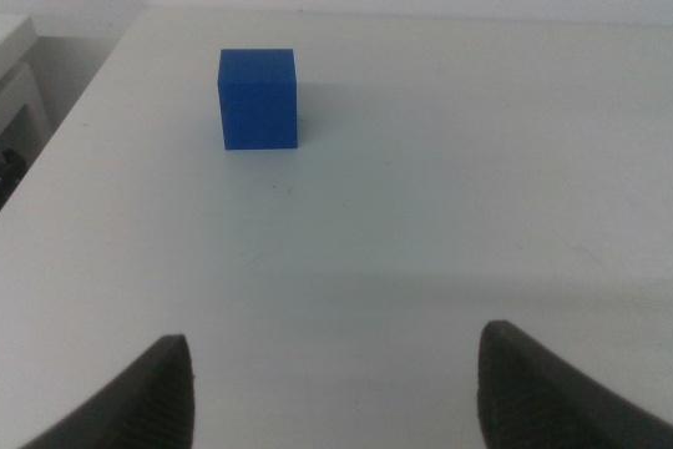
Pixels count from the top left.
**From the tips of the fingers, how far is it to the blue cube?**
about 0.278 m

